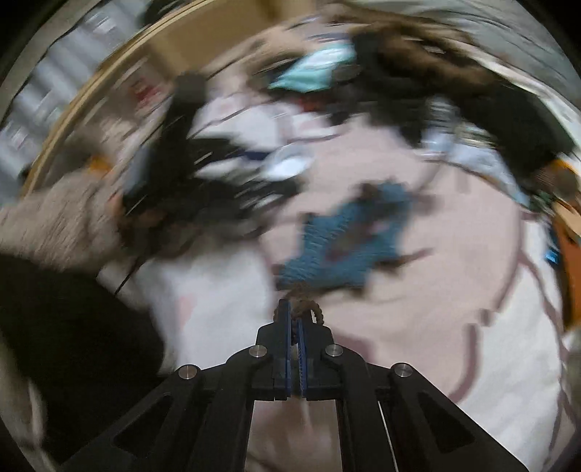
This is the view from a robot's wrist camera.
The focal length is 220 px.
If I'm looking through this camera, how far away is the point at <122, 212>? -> 6 in
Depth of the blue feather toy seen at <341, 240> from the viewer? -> 7 in
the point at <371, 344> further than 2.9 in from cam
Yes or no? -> yes
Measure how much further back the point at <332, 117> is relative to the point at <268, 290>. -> 2 in
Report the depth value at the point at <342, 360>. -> 3 in
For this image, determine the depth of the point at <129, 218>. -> 6 in
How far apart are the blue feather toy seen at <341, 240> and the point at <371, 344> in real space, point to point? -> 3 in
